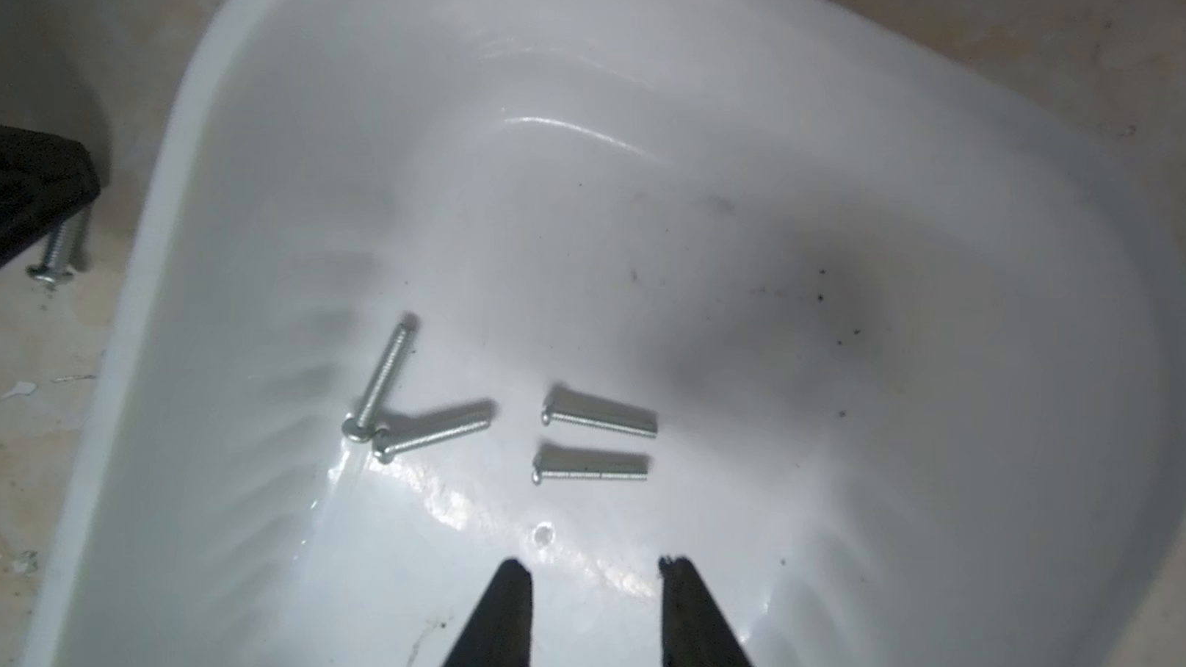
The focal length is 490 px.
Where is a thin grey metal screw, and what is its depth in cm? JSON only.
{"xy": [361, 424], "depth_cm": 14.6}
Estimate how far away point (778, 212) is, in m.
0.13
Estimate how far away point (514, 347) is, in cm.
14.0
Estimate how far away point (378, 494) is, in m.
0.15
